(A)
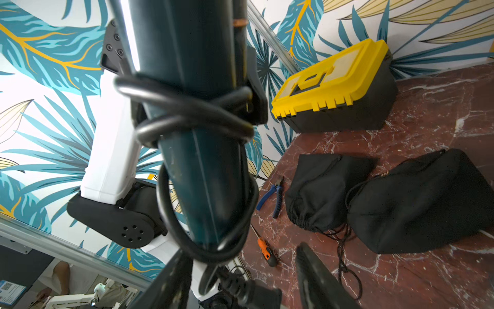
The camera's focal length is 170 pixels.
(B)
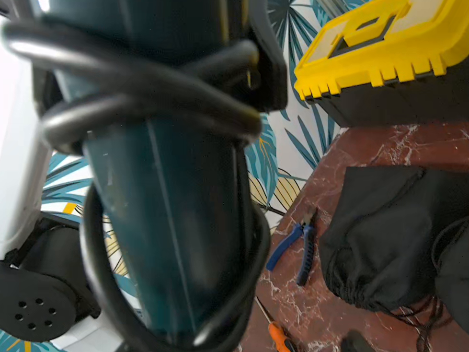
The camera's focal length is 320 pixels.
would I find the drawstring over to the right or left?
Right.
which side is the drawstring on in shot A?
Right.
